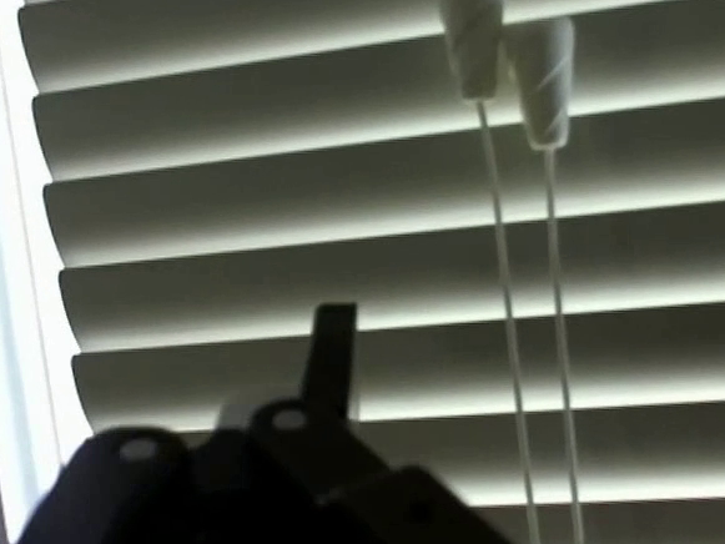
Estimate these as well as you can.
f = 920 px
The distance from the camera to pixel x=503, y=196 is 19 cm.
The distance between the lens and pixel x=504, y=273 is 19 cm.
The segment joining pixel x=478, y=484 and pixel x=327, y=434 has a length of 9 cm.
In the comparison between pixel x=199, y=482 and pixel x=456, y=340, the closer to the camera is pixel x=199, y=482.
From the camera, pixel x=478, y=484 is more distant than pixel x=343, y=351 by 6 cm.
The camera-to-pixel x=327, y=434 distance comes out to 12 cm.
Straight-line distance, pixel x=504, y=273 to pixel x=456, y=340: 2 cm.
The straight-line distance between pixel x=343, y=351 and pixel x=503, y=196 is 6 cm.
